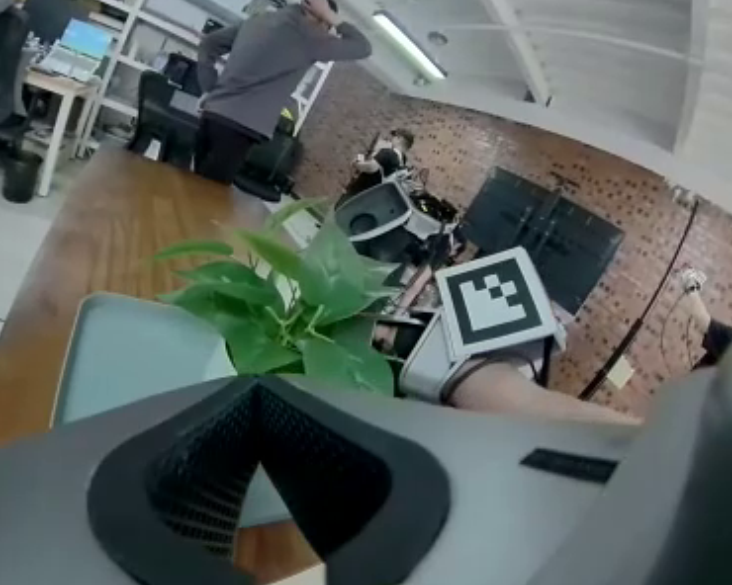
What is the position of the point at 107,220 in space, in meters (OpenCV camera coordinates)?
(-0.403, -0.098, 0.344)

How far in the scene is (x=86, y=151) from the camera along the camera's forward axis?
5.357 ft

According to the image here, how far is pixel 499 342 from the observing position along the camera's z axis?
18.4 centimetres

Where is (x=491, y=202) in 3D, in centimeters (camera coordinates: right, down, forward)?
(109.1, -70.6, 253.1)

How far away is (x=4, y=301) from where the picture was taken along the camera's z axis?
58.0 cm

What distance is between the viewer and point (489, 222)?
253.7 centimetres

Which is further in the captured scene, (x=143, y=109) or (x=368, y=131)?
(x=368, y=131)

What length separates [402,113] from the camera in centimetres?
405.4

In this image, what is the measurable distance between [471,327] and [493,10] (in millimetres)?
2809

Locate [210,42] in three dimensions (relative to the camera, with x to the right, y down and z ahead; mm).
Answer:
(-630, -1130, 907)

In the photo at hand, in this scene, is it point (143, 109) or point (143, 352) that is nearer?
point (143, 352)

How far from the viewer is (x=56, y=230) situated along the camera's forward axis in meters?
0.249

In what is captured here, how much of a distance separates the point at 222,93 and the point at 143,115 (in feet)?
2.119

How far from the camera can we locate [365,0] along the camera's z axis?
240.6cm

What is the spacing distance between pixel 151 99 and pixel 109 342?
5.271ft

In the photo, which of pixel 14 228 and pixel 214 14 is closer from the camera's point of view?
pixel 14 228

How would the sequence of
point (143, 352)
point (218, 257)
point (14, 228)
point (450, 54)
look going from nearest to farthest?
point (143, 352) < point (218, 257) < point (14, 228) < point (450, 54)

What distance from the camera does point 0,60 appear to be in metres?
0.364

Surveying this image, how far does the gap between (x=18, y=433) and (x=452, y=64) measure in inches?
181.25

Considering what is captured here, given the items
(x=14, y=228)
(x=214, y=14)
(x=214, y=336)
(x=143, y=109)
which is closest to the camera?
(x=214, y=336)

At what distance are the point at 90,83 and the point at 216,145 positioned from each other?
153.1cm

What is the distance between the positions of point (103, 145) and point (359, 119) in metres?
4.795

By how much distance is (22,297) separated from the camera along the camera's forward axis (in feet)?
0.553
